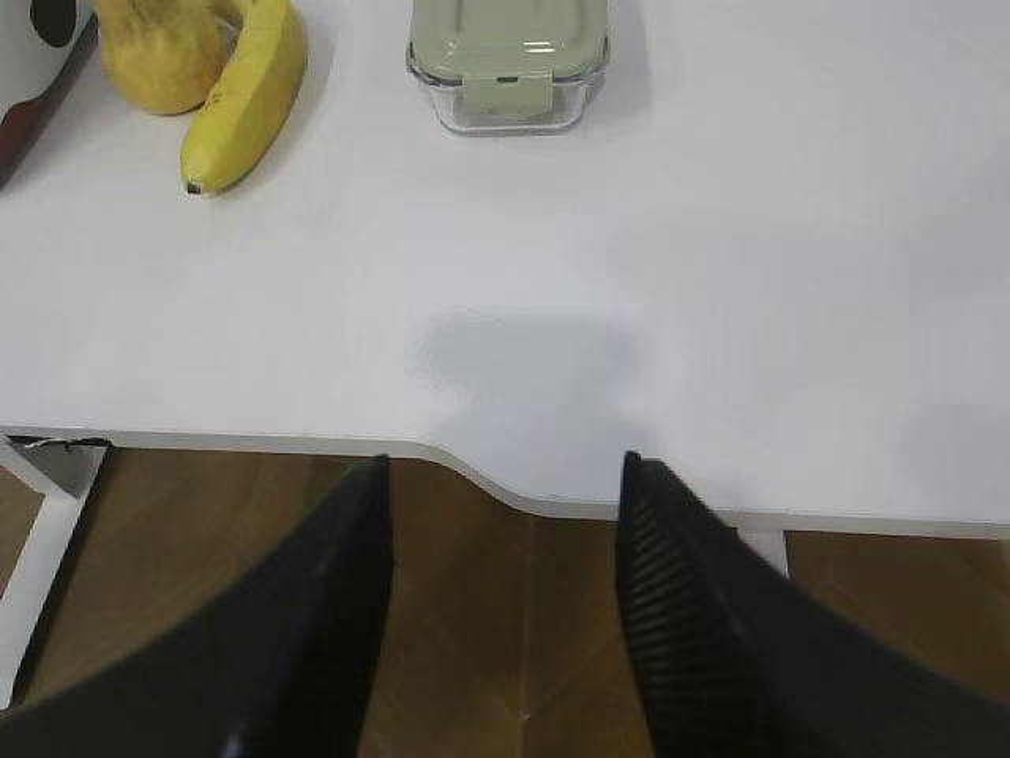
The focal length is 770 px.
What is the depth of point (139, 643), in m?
1.10
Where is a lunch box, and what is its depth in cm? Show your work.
Location: (508, 60)
Endpoints: (407, 67), (606, 67)
Size in the image = 606 − 407 = 199 px
Actual size ≈ 10.3 cm
Distance from the camera = focal length × actual size / size in the image = 770 × 10.3 / 199 = 39.9 cm
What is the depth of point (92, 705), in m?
0.06
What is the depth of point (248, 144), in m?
0.42
